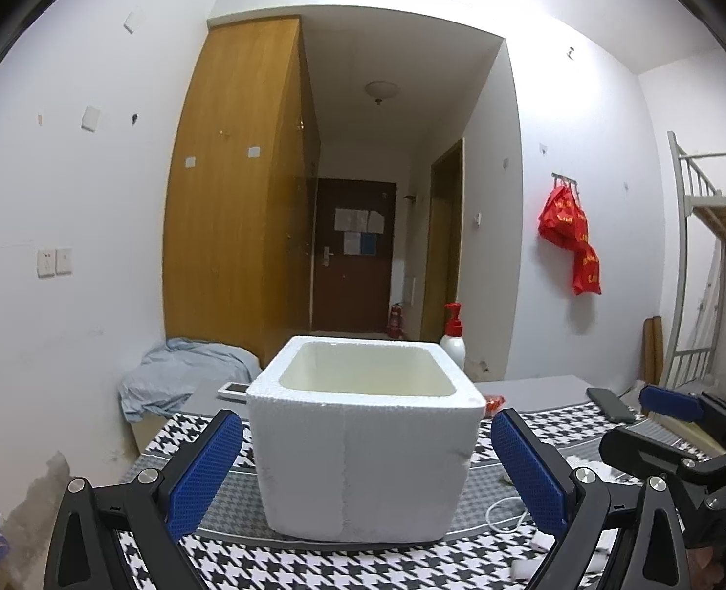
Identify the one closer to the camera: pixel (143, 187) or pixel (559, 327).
Pixel (143, 187)
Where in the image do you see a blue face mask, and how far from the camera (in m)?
Blue face mask not visible
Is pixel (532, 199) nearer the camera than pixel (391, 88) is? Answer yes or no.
Yes
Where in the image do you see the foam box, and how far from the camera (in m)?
(364, 438), 0.20 meters
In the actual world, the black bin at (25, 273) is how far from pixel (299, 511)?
No black bin in view
